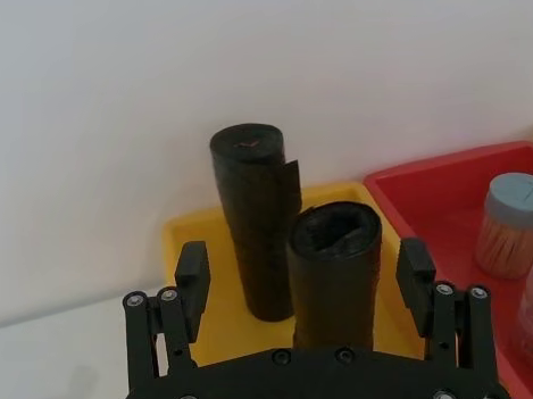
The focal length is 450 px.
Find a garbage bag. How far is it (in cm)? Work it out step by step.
Location: (335, 275)
Endpoints: (288, 274), (378, 276)
Size in pixels = √((378 − 288)² + (276 − 274)²) = 90 px
Real size ≈ 4.5 cm
Distance from the camera = focal length × real size ÷ size in pixels = 450 × 4.5 ÷ 90 = 22.5 cm
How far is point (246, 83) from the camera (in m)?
0.33
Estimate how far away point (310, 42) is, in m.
0.33
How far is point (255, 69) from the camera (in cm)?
32.7
